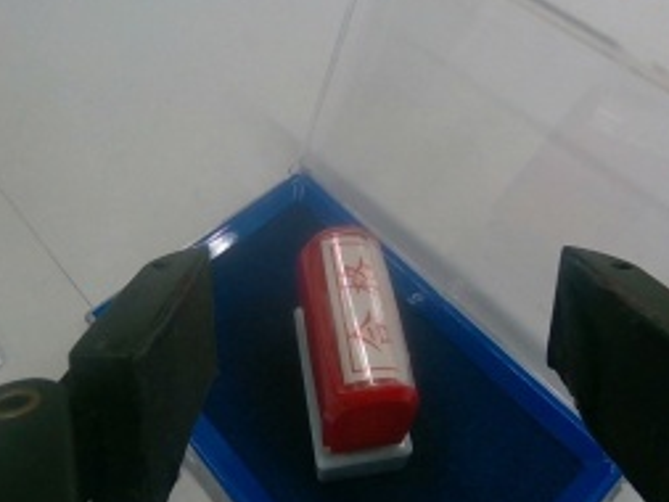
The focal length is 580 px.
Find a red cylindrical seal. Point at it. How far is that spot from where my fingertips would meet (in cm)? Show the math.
Where the fingertips would meet: at (377, 289), depth: about 11.2 cm
Red cylindrical seal: at (366, 392), depth: about 12.0 cm
Forward = object depth - fingertip depth = 12.0 - 11.2 = 0.8 cm
Right of the fingertips: about -0.2 cm
Down from the fingertips: about 2.2 cm
Total distance = sqrt(forward^2 + right^2 + down^2) = sqrt(0.8^2 + (-0.2)^2 + 2.2^2) = 2.3 cm
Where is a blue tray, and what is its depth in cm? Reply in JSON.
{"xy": [503, 484], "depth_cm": 14.6}
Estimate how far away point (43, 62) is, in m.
0.253
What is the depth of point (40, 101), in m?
0.240
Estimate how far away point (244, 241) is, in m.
0.184
